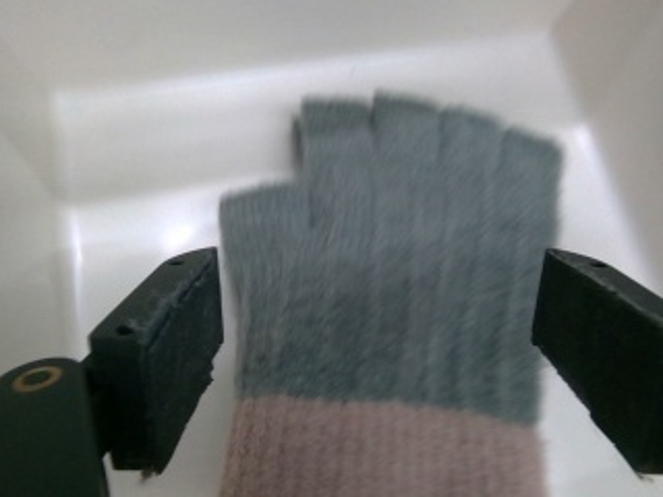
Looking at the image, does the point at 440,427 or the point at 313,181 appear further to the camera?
the point at 313,181

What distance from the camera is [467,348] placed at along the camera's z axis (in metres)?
0.16

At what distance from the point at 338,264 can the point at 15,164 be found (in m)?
0.11

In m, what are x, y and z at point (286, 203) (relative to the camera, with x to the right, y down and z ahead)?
(-0.016, -0.016, 0.165)

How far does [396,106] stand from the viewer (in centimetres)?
17.5

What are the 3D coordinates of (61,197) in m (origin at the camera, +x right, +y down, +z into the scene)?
(-0.096, -0.018, 0.161)

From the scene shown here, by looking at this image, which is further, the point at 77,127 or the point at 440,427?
the point at 77,127

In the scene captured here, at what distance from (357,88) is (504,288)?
0.320 ft

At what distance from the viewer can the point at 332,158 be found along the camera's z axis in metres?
0.17

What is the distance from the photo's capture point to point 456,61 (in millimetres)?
189

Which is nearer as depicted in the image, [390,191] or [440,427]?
[440,427]

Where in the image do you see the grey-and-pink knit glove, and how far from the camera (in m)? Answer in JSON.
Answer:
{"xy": [388, 280], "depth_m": 0.162}

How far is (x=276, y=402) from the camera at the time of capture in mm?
143

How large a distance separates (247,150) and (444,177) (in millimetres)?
76

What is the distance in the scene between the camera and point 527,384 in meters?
0.16

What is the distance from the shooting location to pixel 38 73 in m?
0.16

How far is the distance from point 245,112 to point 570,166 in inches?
5.22

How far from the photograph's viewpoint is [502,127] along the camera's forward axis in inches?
7.02
